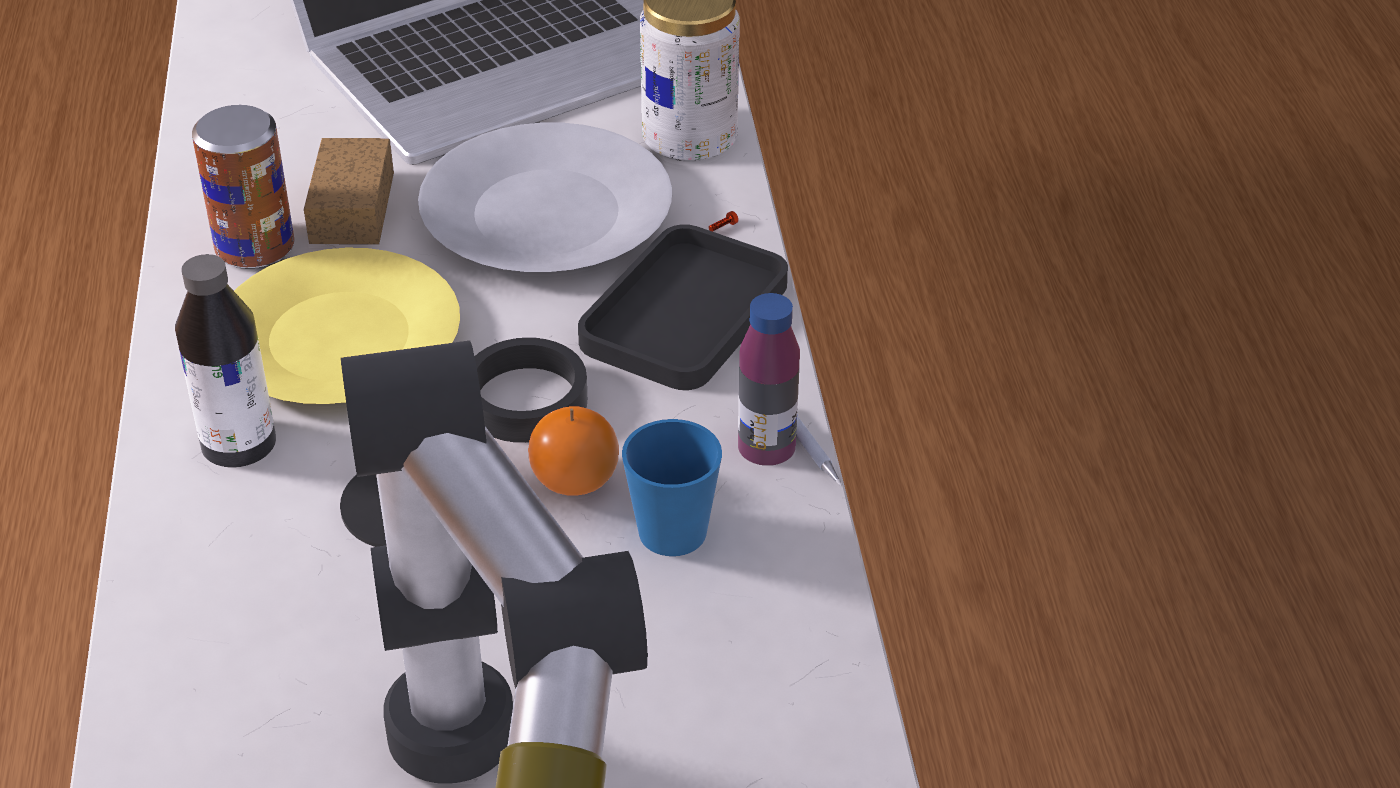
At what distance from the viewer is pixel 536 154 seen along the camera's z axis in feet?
5.847

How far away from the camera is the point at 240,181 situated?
5.293ft

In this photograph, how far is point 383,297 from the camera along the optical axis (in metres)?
1.641

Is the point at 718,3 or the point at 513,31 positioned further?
the point at 513,31

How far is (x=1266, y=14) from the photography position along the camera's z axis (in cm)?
341.8

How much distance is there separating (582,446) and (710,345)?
0.656ft

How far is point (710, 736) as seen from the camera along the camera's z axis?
1.313m

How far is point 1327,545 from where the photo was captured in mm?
2491

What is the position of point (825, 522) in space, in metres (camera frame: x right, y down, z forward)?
(0.090, 0.092, 1.458)

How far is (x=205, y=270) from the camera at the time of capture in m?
1.408

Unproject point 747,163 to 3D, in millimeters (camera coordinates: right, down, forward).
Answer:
(42, -202, 1790)

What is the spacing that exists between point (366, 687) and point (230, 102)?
2.369ft

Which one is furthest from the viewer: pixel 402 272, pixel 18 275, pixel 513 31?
pixel 18 275

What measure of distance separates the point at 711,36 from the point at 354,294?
36.8 centimetres

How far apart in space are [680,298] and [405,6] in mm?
495

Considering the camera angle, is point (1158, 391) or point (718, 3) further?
point (1158, 391)

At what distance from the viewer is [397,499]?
1096 millimetres
